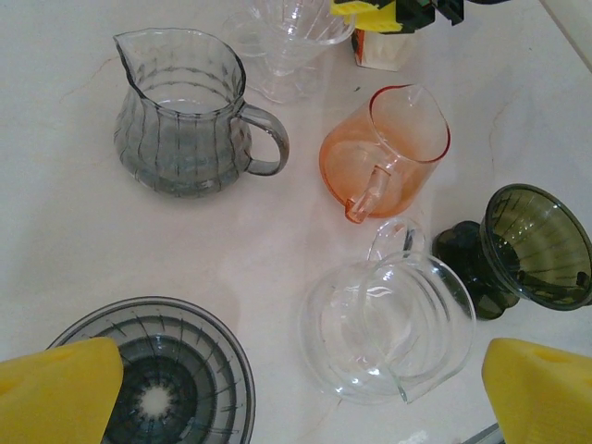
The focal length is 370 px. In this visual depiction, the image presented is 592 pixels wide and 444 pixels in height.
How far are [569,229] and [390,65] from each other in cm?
26.4

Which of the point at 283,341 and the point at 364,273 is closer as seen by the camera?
the point at 283,341

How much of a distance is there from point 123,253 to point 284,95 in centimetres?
22.1

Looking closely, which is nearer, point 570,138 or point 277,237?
point 277,237

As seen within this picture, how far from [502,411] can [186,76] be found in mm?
281

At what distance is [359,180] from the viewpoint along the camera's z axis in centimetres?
30.8

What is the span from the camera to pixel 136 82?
245 millimetres

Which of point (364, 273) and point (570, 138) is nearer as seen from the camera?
point (364, 273)

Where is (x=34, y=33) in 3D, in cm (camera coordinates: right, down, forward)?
(-23.4, -16.8, 32.2)

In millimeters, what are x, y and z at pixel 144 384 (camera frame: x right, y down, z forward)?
(-98, 105, 233)

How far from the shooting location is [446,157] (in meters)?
0.410

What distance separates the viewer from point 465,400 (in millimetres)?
302

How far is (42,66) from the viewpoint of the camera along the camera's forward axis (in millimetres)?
312

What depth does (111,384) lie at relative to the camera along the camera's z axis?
0.091 metres

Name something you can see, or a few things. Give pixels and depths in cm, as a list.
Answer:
- grey dripper (157, 388): 23.8 cm

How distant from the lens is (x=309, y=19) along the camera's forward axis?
0.366 m

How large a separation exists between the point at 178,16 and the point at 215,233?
0.247 m

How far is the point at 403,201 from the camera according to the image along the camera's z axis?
12.74 inches
